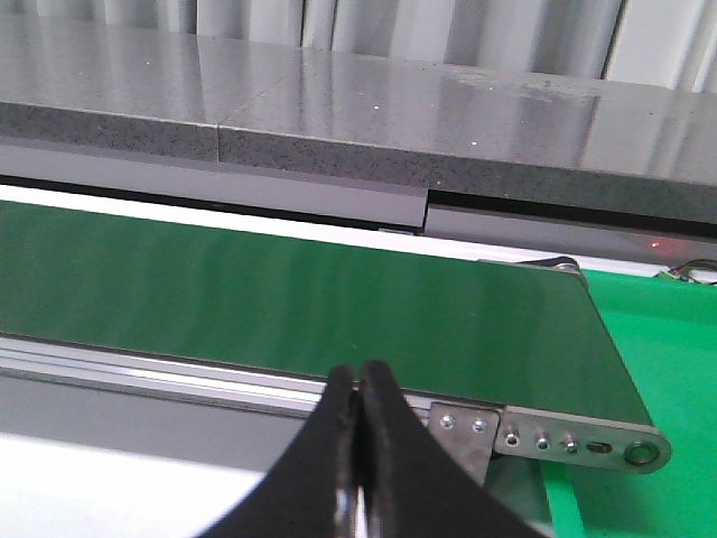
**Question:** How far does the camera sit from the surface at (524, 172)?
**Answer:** 54.9 centimetres

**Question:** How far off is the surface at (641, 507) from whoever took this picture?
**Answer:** 30.9 centimetres

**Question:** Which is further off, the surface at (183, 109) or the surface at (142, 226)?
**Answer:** The surface at (183, 109)

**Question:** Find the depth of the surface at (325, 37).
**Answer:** 109.3 centimetres

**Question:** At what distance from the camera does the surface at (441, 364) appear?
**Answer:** 29.7 centimetres

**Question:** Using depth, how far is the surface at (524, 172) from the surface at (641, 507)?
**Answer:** 32.7 centimetres

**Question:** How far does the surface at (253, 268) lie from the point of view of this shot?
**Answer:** 36.8 centimetres

